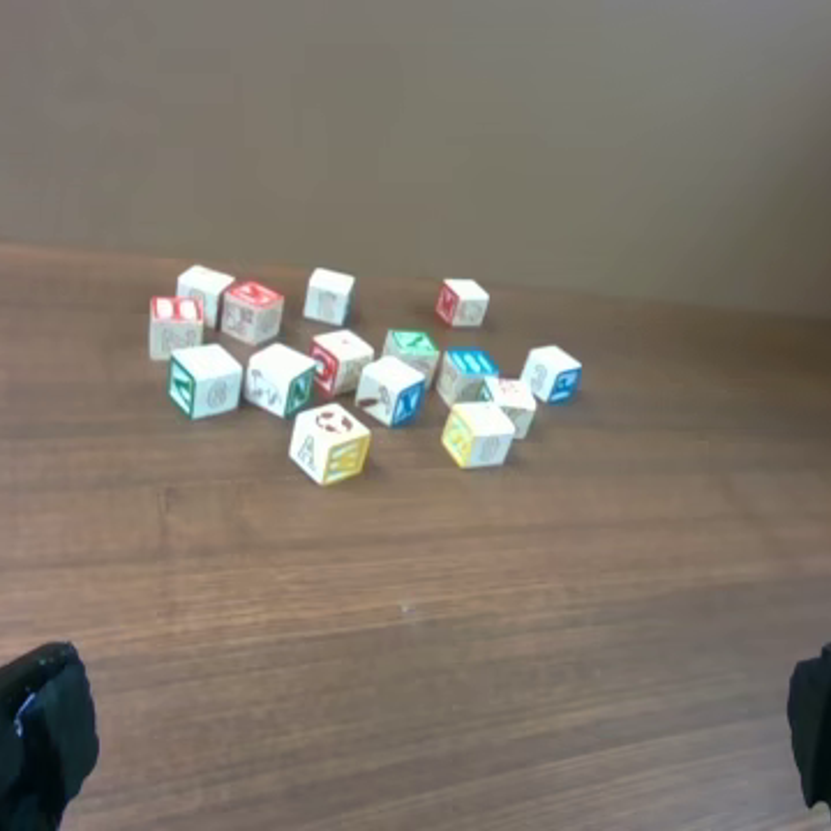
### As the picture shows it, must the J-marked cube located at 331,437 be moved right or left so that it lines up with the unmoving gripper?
Right.

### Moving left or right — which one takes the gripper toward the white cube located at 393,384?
Left.

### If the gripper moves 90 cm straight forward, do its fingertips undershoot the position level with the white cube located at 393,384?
Nope.

